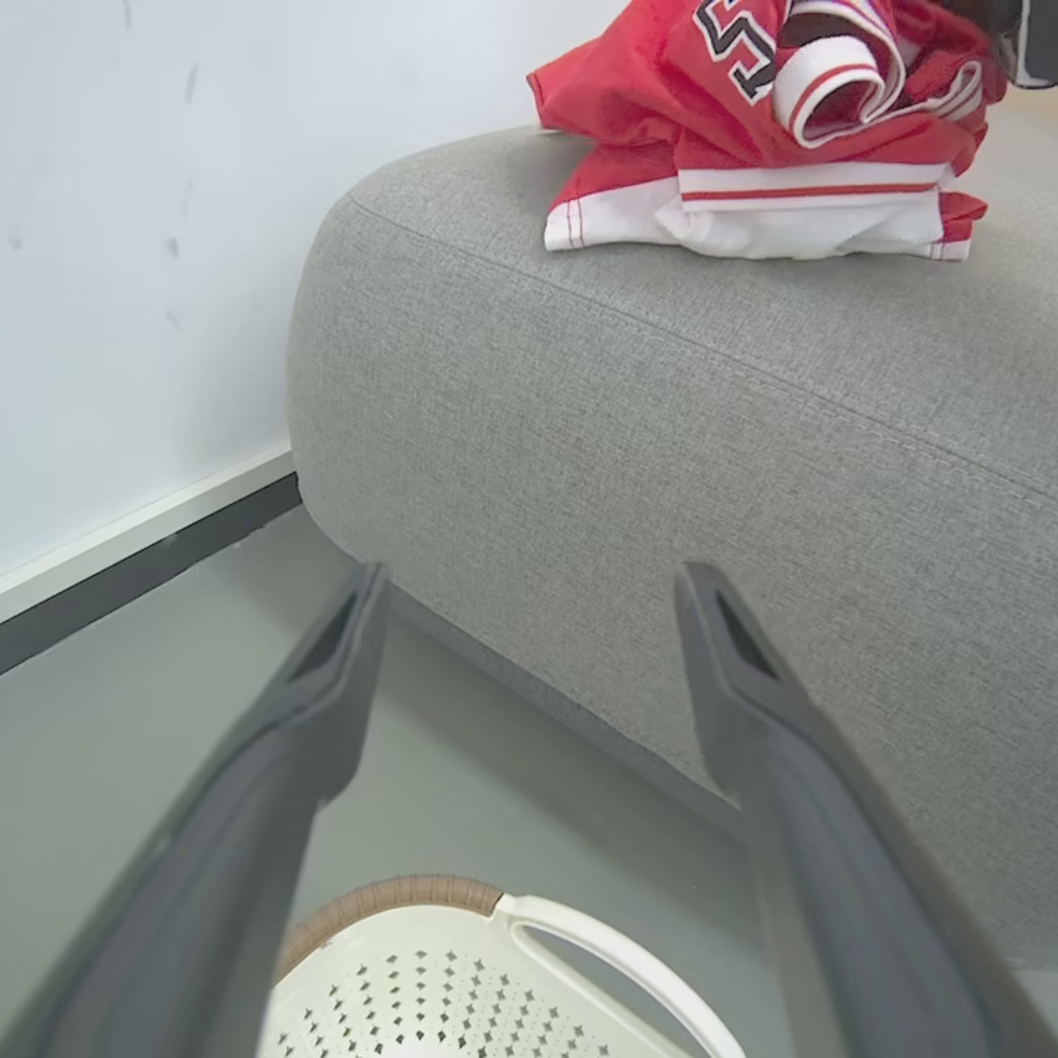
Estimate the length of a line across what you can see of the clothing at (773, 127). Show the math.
Real size ≈ 19.4 cm
Edge pixels: (547, 126), (984, 129)
Apparent size = √((984 − 547)² + (129 − 126)²) = 437 px
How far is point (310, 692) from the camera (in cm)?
8.5
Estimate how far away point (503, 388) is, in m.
0.343
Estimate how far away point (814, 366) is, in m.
0.291
